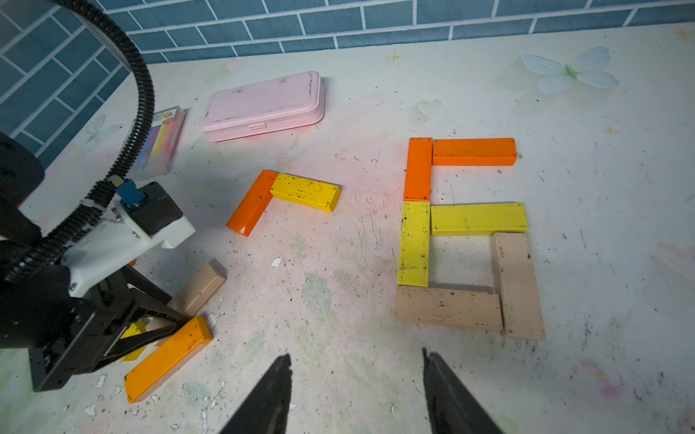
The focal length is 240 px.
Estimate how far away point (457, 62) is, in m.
0.384
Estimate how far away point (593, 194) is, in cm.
25.3
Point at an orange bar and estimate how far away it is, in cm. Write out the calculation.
Location: (462, 151)
Edge pixels: (474, 139), (474, 165)
Size in the image = 165 − 139 = 26 px
True size ≈ 3.1 cm
Depth = focal length × true size / size in the image = 240 × 3.1 / 26 = 28.6 cm
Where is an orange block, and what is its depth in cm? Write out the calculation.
Location: (247, 214)
Edge pixels: (235, 232), (273, 172)
Size in the image = √((273 − 235)² + (232 − 172)²) = 71 px
True size ≈ 9.0 cm
Depth = focal length × true size / size in the image = 240 × 9.0 / 71 = 30.4 cm
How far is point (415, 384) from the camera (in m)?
0.211
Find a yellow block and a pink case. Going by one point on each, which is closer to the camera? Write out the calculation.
Yellow block: at (464, 220), depth ≈ 25.3 cm
Pink case: at (276, 104), depth ≈ 37.5 cm
Compare the depths: 25.3 < 37.5
Closer to the camera: yellow block
